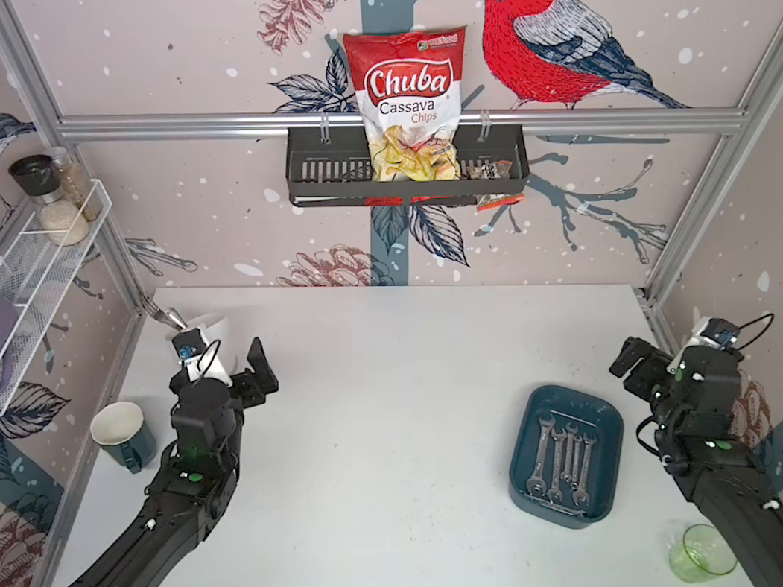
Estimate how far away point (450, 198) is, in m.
0.920
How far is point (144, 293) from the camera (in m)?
1.279
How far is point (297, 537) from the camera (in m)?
0.895
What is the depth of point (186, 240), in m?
1.181
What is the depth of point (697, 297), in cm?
120.6
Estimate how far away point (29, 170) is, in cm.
80.7
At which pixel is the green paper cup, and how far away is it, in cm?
(119, 427), 93.4 cm
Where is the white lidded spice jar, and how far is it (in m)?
(64, 222), 0.843 m
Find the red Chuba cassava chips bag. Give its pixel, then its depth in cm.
(408, 83), 81.6 cm
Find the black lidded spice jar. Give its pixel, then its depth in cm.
(37, 173), 79.8 cm
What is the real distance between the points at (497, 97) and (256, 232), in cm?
55.1
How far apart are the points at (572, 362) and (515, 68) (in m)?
0.570
